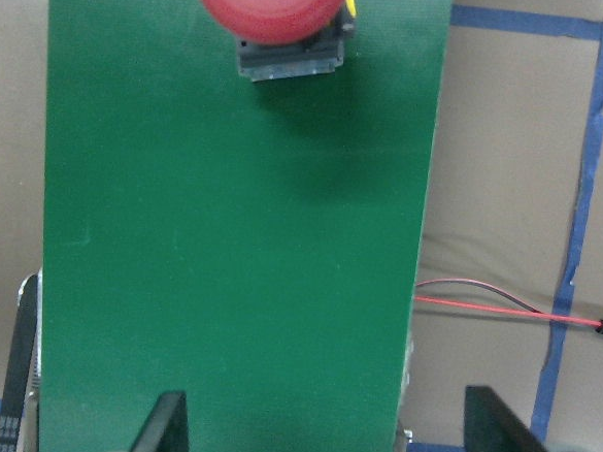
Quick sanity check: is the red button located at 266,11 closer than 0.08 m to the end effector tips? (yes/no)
no

